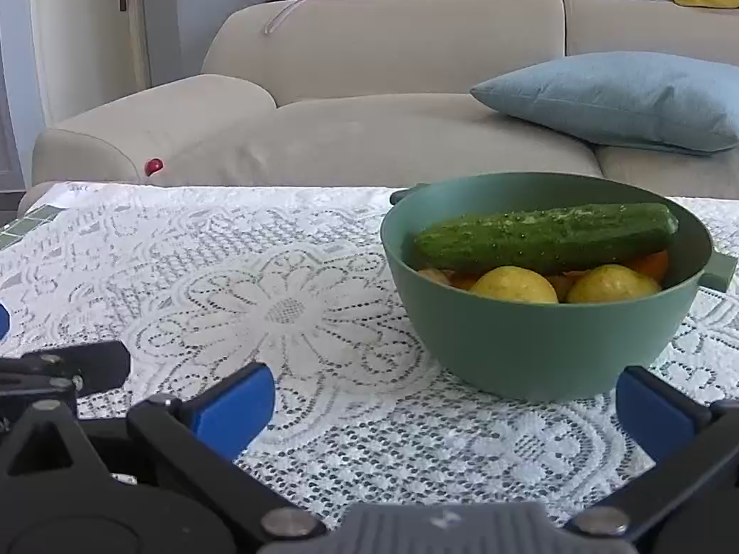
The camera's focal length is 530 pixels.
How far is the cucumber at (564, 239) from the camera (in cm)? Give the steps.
Physical size ≈ 15.7 cm
Endpoints: (417, 253), (676, 229)
Size in pixels = √((676 − 417)² + (253 − 229)²) = 260 px
Depth = focal length × physical size ÷ size in pixels = 530 × 15.7 ÷ 260 = 32.0 cm
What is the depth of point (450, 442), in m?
0.261
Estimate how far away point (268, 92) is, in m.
1.333
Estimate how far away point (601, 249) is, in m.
0.301
